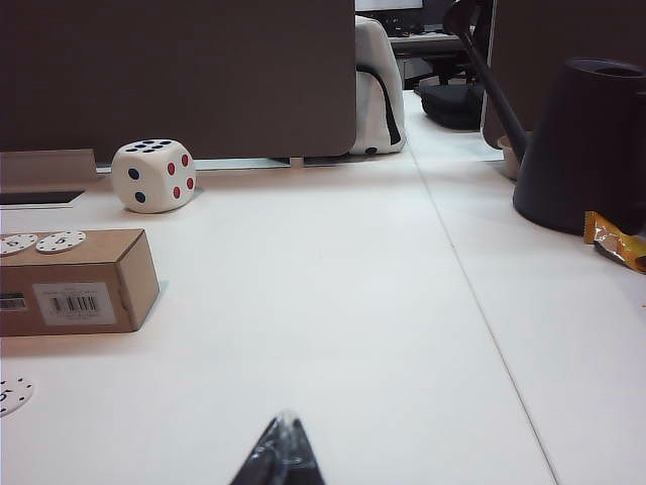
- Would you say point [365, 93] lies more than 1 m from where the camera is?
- No.
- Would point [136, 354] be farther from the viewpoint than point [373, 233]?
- No.
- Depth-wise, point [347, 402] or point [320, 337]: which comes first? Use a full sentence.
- The nearer to the camera, of point [347, 402] and point [320, 337], is point [347, 402].
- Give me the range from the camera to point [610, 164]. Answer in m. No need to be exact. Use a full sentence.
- The distance from the camera to point [610, 164] is 0.47 m.
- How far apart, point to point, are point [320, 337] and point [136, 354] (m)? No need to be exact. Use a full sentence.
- Going straight from point [320, 337] to point [136, 354] covers 0.14 m.
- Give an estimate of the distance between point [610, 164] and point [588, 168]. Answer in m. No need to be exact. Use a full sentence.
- The distance of point [610, 164] from point [588, 168] is about 0.02 m.
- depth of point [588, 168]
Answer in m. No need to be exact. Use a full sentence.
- The photo places point [588, 168] at a depth of 0.49 m.
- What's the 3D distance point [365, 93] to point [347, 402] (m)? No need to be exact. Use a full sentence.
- Measured point to point, point [365, 93] and point [347, 402] are 0.58 m apart.
